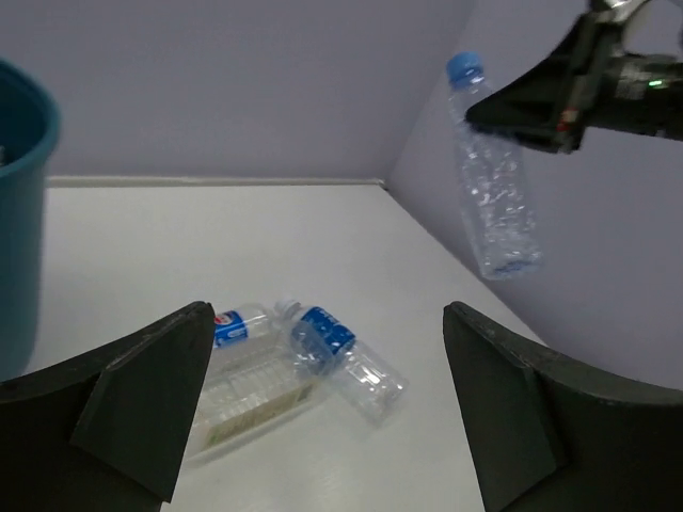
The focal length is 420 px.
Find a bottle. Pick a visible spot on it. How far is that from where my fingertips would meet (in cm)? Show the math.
Where the fingertips would meet: at (328, 307), depth: about 14.9 cm
Bottle: at (361, 376), depth: about 56.3 cm
Ahead = object depth - fingertip depth = 56.3 - 14.9 = 41.4 cm
Right of the fingertips: about 2.8 cm
Down from the fingertips: about 13.7 cm
Total distance = sqrt(ahead^2 + right^2 + down^2) = sqrt(41.4^2 + 2.8^2 + 13.7^2) = 43.7 cm
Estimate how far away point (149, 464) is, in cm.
9.9
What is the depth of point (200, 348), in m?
0.135
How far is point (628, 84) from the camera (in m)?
0.334
